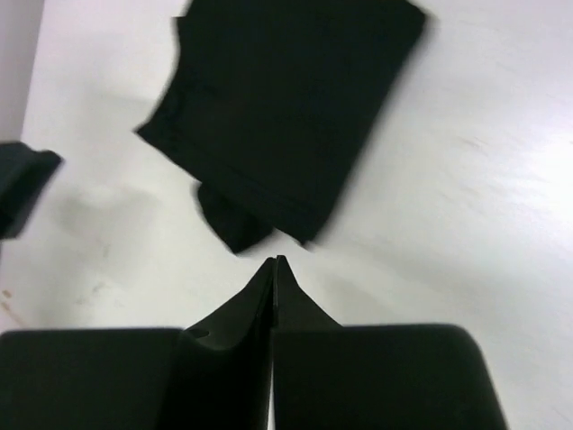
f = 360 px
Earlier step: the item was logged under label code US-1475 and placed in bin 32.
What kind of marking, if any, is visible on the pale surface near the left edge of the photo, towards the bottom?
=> Faint reddish-orange marks.
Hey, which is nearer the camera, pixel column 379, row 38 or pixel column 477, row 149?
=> pixel column 477, row 149
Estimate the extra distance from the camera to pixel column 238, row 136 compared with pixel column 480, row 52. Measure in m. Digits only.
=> 0.093
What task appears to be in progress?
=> Apparently handling or folding fabric.
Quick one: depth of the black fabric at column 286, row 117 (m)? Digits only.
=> 0.271
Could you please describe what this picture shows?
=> The picture shows dark, fabric-like items on a pale surface, viewed from above with a dark gripper at the bottom edge.
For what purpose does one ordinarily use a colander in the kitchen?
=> A colander is ordinarily used to drain water from foods such as pasta or washed vegetables.
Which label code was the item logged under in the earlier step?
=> The item was logged under label code US-1475.
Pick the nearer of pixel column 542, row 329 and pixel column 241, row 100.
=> pixel column 542, row 329
